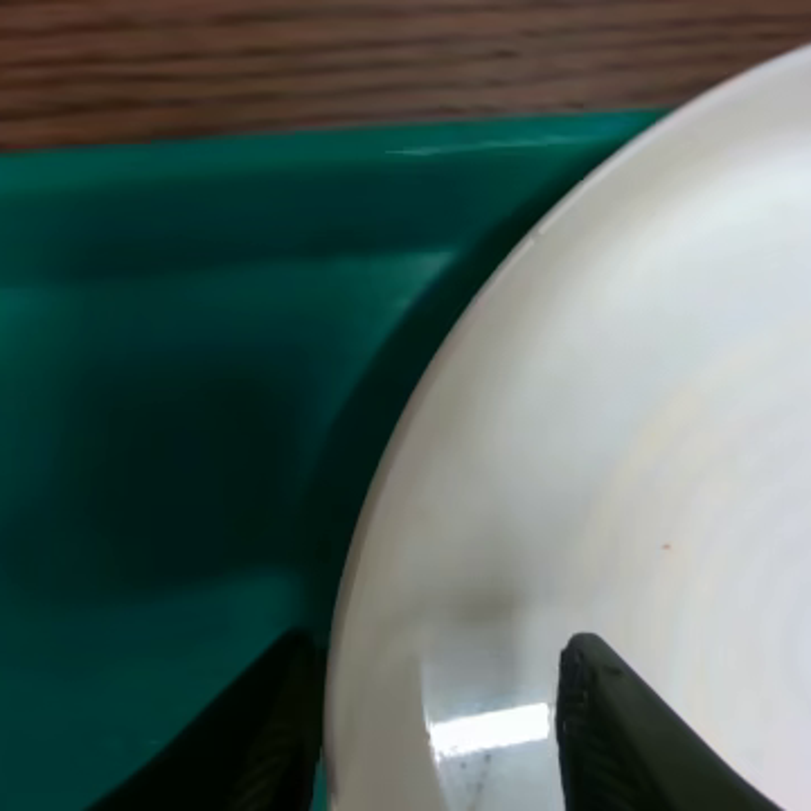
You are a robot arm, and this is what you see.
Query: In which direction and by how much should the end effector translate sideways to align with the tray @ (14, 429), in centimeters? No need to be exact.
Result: 7 to the left
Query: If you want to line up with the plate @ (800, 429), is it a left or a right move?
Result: right
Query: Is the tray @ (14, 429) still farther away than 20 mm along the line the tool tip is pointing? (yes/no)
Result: Yes
